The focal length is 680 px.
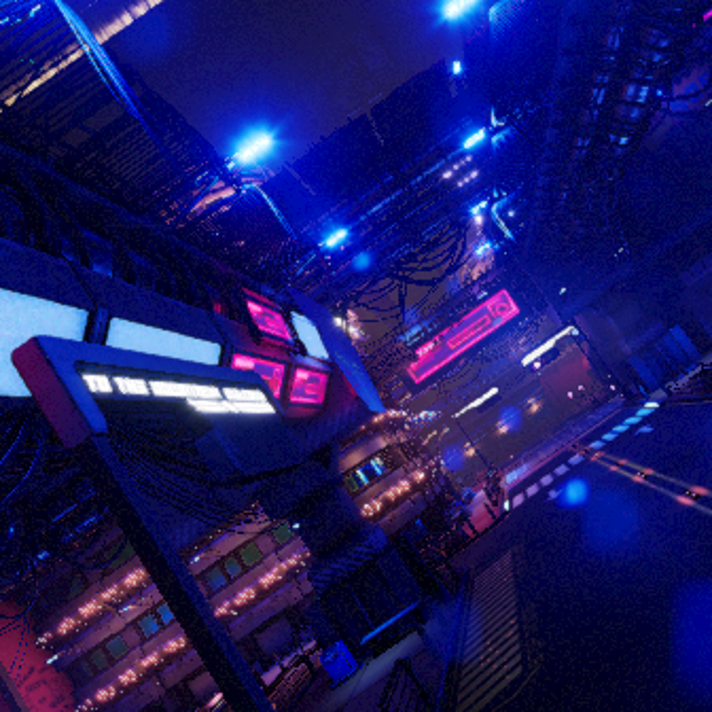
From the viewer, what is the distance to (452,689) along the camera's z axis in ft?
52.3

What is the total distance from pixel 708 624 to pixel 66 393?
1000 centimetres

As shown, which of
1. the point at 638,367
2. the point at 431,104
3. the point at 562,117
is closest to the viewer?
the point at 562,117

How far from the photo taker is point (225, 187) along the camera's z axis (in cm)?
3977

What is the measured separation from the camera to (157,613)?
43.8m

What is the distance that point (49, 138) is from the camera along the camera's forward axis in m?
12.2

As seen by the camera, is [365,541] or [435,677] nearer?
[435,677]

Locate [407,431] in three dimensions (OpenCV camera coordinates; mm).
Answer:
(4649, 6273, 56207)

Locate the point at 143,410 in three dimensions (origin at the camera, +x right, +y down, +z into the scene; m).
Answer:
(-2.10, 0.56, 7.32)

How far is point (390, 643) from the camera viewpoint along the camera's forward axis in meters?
24.5

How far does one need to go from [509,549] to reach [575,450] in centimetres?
1787

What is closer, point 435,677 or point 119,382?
point 119,382

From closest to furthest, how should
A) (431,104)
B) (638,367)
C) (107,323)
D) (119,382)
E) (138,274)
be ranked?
(119,382) → (107,323) → (138,274) → (431,104) → (638,367)

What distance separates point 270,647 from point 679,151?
41.7 m

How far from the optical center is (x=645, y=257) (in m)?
44.2

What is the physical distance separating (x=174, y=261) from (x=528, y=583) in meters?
13.7

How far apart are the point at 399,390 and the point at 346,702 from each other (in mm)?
46106

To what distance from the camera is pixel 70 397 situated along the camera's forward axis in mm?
5899

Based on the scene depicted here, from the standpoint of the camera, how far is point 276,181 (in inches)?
1256

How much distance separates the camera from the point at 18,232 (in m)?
11.2

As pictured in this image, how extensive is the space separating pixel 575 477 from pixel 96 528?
877 inches

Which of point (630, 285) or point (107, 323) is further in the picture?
point (630, 285)

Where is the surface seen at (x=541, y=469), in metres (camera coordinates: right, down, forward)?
(12.99, 7.85, 45.36)
